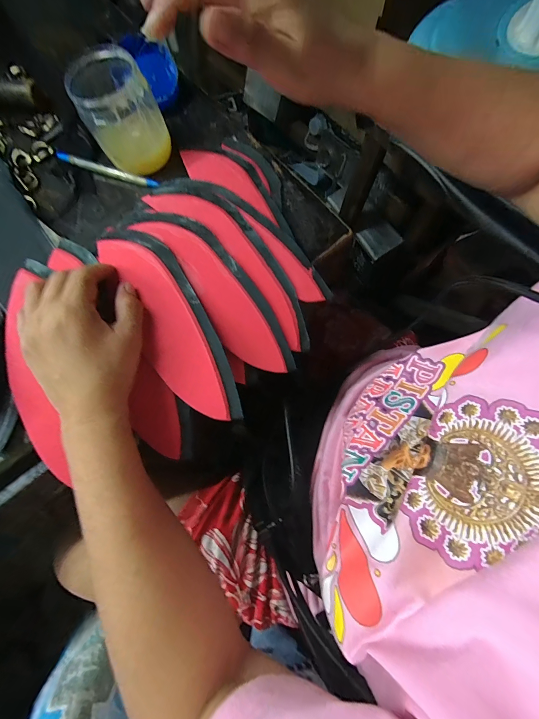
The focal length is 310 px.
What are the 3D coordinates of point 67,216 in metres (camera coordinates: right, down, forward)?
(-0.232, -0.164, 0.355)

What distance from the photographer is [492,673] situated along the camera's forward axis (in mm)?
135

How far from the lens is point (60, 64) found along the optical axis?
427 millimetres

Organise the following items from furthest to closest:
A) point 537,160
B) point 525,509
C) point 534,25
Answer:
point 534,25, point 537,160, point 525,509

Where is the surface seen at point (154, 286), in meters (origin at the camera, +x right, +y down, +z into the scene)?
(-0.104, -0.066, 0.278)

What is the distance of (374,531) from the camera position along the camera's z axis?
0.23 meters

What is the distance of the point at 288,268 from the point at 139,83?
22.5 centimetres

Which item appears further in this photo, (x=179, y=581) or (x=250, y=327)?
(x=250, y=327)

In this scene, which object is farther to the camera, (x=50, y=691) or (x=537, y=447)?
(x=50, y=691)

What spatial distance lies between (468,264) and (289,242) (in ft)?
2.20

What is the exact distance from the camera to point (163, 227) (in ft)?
0.99

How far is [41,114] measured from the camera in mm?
390

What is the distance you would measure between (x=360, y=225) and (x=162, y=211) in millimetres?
635

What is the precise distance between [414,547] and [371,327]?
1.223 feet

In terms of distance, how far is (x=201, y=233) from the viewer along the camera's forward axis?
302mm

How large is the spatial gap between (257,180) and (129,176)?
0.15m

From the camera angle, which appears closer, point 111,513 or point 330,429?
point 111,513

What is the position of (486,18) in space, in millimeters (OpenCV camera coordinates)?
(345, -543, 488)

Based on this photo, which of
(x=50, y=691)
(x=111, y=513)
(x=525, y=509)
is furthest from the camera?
(x=50, y=691)

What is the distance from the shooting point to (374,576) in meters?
0.20

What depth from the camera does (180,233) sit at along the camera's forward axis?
0.985ft

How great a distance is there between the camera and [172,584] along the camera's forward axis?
0.21 m

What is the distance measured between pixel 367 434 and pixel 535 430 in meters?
0.12
